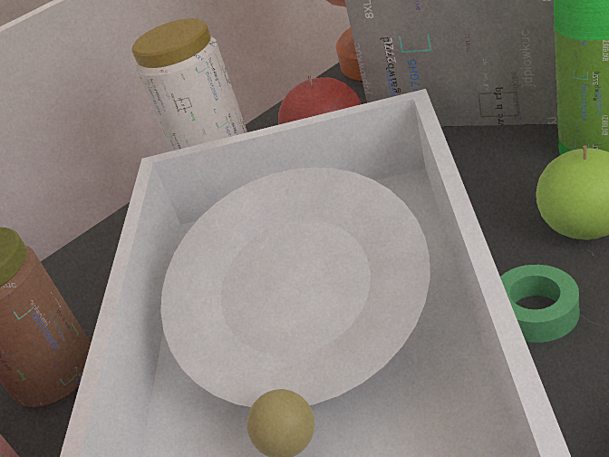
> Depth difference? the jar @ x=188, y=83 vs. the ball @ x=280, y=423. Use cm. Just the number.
24.5
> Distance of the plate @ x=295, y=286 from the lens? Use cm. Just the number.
49.7
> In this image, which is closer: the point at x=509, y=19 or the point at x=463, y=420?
point at x=463, y=420
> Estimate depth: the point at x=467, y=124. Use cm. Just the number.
68.5
